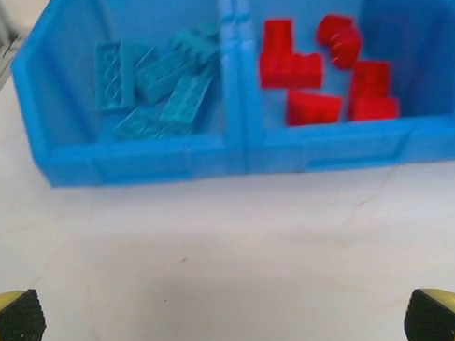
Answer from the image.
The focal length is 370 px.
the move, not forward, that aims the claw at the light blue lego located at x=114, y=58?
Slide 10.2 cm to the left and 1.8 cm up.

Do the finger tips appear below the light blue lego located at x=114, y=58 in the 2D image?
Yes.

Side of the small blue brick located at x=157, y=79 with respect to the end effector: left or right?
Left.

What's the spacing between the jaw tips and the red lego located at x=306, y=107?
The gap is 23.9 cm.

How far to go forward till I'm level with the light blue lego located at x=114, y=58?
I'd say 29.9 cm.

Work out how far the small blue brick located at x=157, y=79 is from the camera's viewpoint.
36.5 cm, roughly.

